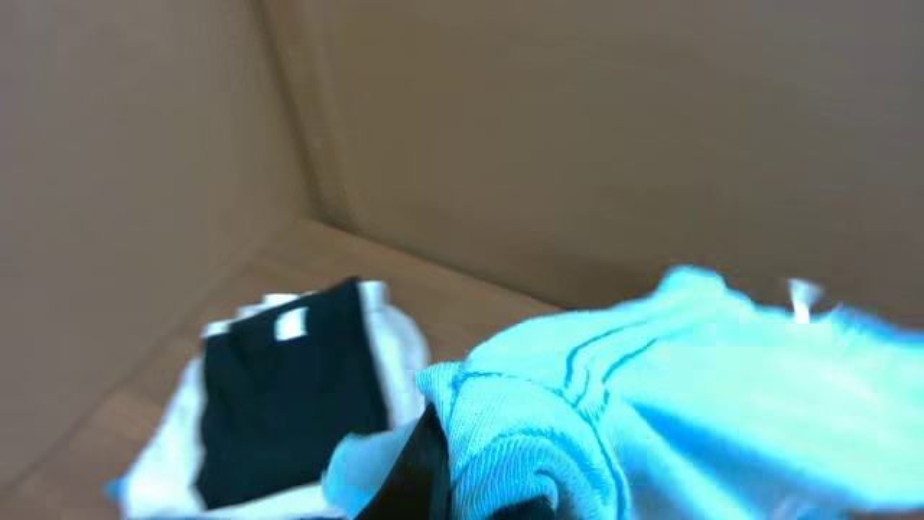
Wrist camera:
(1) distance camera the black garment at <293, 392>
1: 22.3 centimeters 2: 48.9 centimeters 3: 107.0 centimeters 4: 10.2 centimeters
Solution: 2
(2) Measure the width of the black garment at <293, 392> from the image.
1: 17.4 centimeters 2: 65.6 centimeters 3: 33.8 centimeters 4: 9.0 centimeters
Solution: 1
